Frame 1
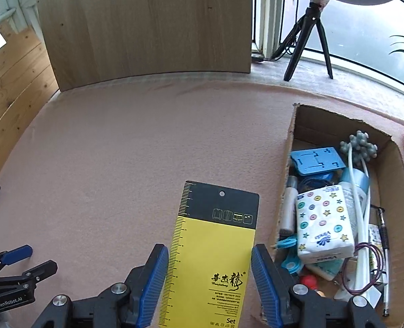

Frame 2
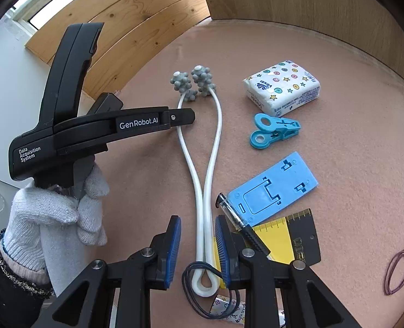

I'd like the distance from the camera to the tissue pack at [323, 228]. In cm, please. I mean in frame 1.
15.6 cm
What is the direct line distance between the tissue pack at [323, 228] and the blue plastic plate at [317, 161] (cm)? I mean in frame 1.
10.3 cm
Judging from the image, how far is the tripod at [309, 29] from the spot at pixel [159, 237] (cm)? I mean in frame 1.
46.2 cm
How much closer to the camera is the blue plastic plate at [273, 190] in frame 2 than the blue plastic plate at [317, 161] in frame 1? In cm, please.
10.1 cm
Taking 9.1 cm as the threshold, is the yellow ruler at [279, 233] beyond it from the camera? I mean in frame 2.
yes
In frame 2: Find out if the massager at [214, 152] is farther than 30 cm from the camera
no
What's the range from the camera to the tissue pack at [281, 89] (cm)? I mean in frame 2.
13.9 cm
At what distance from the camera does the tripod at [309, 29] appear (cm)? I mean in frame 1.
31.9 cm
